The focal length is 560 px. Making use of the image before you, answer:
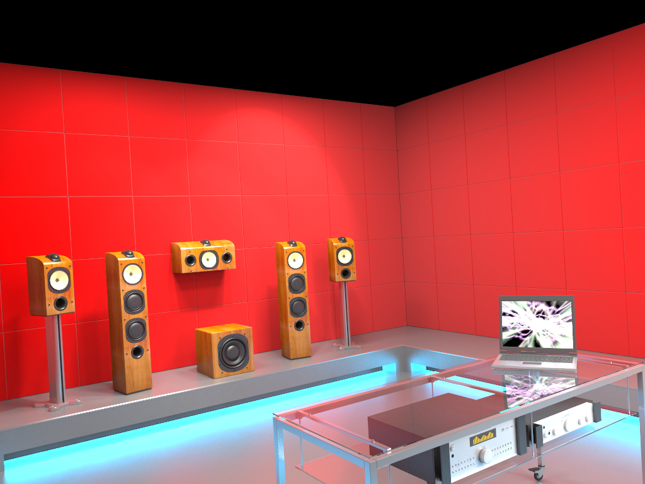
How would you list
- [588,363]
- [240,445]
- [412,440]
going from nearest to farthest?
[412,440]
[588,363]
[240,445]

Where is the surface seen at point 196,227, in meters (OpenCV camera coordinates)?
(-1.12, -0.13, 4.99)

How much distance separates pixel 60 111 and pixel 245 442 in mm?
2888

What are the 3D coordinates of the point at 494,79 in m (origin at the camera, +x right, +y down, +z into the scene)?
(1.61, -1.52, 5.23)

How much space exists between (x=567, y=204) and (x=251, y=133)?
9.50 ft

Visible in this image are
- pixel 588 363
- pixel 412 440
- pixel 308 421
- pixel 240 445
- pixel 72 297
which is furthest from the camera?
pixel 72 297

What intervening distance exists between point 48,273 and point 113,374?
93cm

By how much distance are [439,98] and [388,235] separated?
1.56 metres

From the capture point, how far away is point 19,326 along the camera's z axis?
4176 millimetres

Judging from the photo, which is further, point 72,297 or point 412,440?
point 72,297

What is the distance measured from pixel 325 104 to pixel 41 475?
4132 mm

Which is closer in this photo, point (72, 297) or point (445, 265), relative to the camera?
point (72, 297)

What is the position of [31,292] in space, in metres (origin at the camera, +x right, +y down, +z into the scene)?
(-2.01, 0.35, 3.86)

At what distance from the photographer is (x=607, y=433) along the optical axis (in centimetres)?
344

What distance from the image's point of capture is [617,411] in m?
2.43

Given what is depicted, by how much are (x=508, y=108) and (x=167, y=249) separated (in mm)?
3315

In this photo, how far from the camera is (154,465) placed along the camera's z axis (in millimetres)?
3366

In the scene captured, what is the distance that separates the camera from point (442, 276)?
5897mm

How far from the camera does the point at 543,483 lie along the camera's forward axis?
9.31 feet

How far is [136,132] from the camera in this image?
4.71 m

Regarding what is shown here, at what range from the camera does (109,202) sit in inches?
180

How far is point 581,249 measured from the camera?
461cm

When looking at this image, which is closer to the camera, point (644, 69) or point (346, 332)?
point (644, 69)
